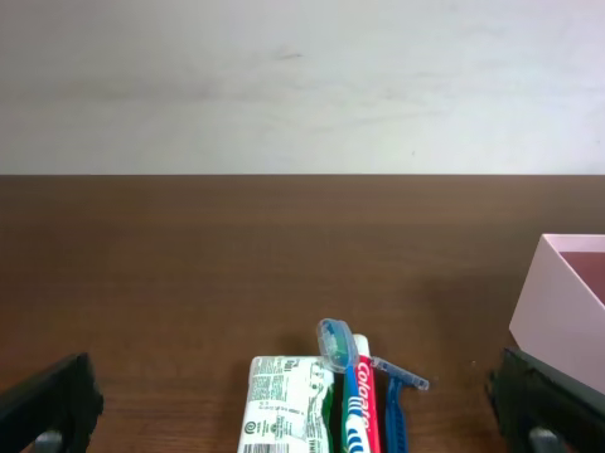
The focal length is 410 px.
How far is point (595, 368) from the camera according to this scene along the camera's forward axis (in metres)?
0.253

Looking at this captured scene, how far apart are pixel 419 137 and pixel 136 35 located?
417mm

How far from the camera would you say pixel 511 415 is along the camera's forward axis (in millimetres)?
87

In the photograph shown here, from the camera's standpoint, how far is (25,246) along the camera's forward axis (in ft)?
1.513

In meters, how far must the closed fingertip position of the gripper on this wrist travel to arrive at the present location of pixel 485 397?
0.247

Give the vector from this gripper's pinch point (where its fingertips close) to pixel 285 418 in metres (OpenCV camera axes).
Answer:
(-0.008, 0.078, 0.143)

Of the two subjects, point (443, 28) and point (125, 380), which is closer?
point (125, 380)

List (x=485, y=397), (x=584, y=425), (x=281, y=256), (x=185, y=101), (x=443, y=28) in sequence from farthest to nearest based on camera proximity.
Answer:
1. (x=185, y=101)
2. (x=443, y=28)
3. (x=281, y=256)
4. (x=485, y=397)
5. (x=584, y=425)

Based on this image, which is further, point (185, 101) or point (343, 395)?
point (185, 101)

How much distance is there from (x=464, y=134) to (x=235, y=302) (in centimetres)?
42.6

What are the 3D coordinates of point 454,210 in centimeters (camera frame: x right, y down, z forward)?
(19.5, -2.0, 52.7)

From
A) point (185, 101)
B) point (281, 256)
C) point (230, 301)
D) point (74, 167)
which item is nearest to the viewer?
point (230, 301)

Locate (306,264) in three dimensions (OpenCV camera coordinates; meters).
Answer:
(0.004, 0.040, 0.426)

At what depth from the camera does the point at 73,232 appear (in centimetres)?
48.8

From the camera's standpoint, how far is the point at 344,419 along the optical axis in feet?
0.790

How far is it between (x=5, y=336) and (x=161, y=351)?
13.9 centimetres

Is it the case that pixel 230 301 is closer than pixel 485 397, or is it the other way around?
pixel 485 397

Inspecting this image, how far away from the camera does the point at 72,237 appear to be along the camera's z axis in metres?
0.477

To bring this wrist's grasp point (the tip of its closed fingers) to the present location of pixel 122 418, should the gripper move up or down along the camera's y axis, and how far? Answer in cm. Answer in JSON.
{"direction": "down", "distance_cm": 9.6}

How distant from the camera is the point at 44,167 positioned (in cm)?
64.3

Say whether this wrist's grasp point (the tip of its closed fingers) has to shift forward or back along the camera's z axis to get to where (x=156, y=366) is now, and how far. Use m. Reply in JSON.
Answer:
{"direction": "forward", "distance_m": 0.215}

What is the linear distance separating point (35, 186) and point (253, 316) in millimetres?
453

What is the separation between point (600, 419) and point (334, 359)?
0.219 metres

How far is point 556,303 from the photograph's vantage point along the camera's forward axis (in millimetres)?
285

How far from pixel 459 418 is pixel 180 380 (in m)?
0.197

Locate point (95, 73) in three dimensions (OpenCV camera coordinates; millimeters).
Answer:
(-291, -215, 568)

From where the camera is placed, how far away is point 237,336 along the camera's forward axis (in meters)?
0.338
